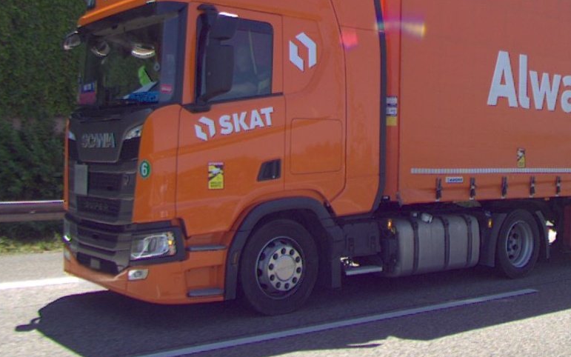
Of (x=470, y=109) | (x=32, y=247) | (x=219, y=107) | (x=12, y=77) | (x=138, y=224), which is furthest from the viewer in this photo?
(x=12, y=77)

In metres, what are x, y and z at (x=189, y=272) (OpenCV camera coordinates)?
(-0.88, 0.84, 6.98)

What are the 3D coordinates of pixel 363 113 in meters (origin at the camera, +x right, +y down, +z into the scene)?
(0.83, -0.66, 7.71)

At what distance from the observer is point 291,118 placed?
719 centimetres

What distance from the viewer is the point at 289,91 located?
288 inches

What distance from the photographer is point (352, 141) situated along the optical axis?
7628 mm

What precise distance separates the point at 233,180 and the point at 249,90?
0.82m

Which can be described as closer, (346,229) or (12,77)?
(346,229)

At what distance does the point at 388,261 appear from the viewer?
7.98 metres

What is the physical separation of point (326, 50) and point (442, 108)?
5.68 ft

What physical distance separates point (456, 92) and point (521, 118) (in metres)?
1.26

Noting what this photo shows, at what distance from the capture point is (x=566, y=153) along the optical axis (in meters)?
9.79

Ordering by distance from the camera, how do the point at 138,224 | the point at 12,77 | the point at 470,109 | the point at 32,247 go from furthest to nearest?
the point at 12,77 > the point at 32,247 > the point at 470,109 > the point at 138,224

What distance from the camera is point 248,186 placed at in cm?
697

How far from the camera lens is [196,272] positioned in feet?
22.6

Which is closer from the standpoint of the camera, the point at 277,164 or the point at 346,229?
the point at 277,164

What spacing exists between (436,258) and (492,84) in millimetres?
2185

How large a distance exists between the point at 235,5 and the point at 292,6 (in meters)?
0.63

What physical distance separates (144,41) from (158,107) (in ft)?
3.73

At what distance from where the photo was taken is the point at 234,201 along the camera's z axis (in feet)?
22.6

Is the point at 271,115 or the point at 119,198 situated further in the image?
the point at 119,198

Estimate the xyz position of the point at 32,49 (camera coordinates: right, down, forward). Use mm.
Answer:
(-5209, -2598, 15729)

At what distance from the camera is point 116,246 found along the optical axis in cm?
847
